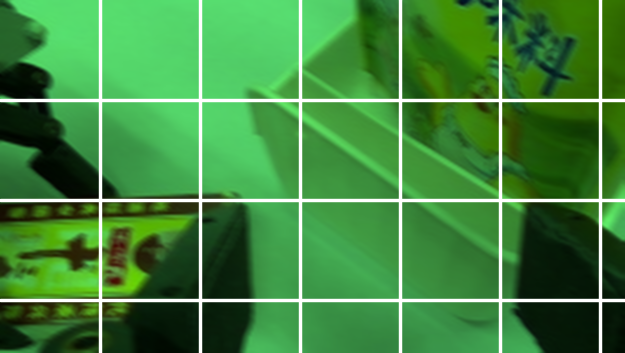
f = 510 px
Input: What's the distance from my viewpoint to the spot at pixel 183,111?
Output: Measured from the camera, the spot at pixel 183,111 is 11.7 inches away.
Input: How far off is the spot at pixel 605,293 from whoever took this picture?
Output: The depth at the spot at pixel 605,293 is 2.7 inches.
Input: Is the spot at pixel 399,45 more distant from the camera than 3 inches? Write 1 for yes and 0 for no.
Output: 1
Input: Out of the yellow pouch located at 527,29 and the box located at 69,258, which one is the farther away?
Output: Of the pair the yellow pouch located at 527,29 and the box located at 69,258, the one farther out is the box.
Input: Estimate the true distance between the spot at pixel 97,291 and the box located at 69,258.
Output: A straight line from the spot at pixel 97,291 to the box located at 69,258 would be 0.8 inches long.
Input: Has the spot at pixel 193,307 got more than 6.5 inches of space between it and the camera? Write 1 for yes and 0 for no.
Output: 0
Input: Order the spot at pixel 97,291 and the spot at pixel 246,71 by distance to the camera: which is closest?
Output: Of the spot at pixel 97,291 and the spot at pixel 246,71, the one in front from the camera's view is the spot at pixel 97,291.
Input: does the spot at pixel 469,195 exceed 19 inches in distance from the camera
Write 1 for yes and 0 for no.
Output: 0
